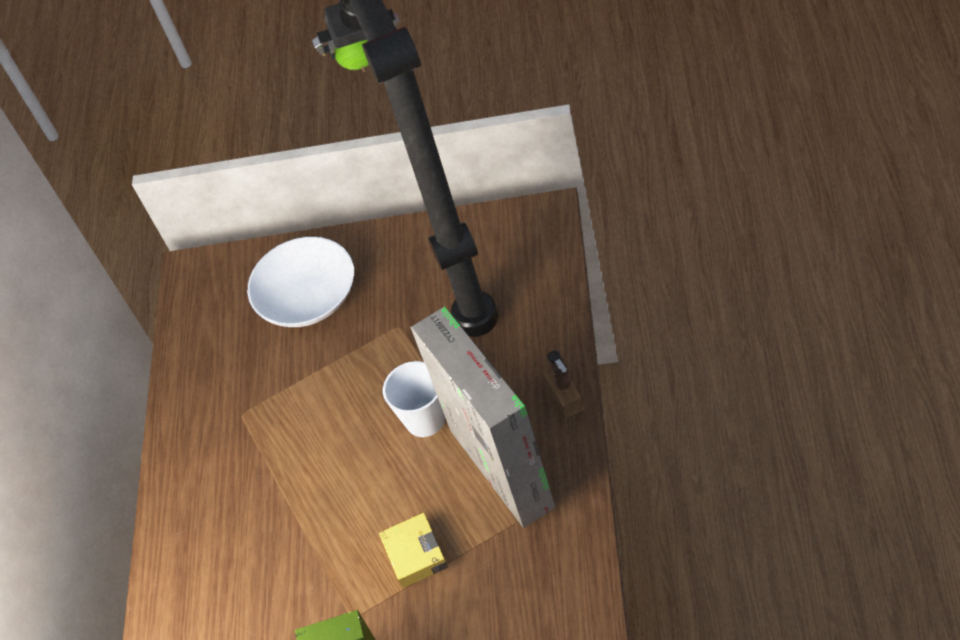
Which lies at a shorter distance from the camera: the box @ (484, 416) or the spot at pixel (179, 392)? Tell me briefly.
The box @ (484, 416).
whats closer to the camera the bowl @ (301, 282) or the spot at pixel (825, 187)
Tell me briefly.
The bowl @ (301, 282), by the look of it.
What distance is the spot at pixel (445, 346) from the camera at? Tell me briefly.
Roughly 6.5 feet from the viewpoint.
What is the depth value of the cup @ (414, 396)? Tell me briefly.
I'd say 7.4 feet.
